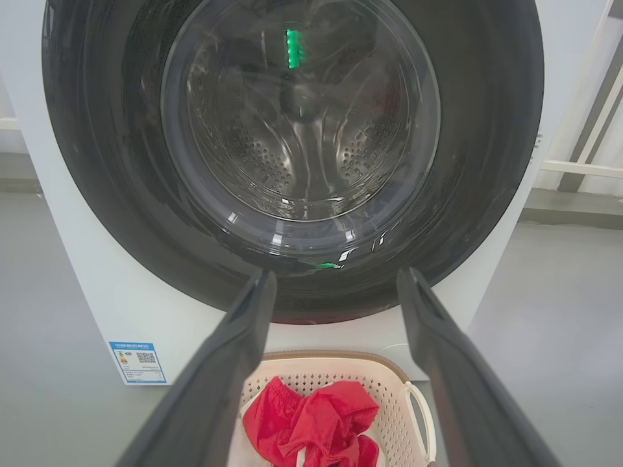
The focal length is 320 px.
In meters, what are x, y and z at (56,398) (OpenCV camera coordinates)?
(-0.473, 0.306, 0.579)

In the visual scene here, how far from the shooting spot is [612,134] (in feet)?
4.192

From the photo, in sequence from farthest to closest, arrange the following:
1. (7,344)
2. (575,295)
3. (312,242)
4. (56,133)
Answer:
(575,295), (7,344), (312,242), (56,133)

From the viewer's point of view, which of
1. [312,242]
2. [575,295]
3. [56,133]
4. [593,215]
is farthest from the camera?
[593,215]

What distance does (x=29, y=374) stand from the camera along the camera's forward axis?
0.615 meters

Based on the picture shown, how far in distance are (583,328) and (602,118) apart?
38.67 inches

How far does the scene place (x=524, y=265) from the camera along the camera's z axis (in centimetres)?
111.5

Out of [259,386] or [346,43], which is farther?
[259,386]

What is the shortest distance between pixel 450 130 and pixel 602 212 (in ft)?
5.191

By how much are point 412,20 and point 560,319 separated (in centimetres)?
98.3

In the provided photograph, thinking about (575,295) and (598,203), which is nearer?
(575,295)

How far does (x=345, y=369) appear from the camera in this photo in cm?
54.1

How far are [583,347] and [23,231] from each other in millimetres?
1698

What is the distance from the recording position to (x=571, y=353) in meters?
0.753

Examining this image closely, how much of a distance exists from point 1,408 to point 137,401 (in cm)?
23.3

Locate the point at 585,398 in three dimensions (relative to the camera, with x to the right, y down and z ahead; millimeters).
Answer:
(632, 381, 636)

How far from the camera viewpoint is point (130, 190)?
0.402 metres

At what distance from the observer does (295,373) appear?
1.776ft

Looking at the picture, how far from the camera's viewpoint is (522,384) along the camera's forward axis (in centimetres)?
66.5

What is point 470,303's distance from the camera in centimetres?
50.2

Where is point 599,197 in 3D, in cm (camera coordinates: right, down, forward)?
(145.3, -18.7, 144.4)

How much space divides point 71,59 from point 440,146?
1.325 ft

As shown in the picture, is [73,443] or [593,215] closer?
[73,443]
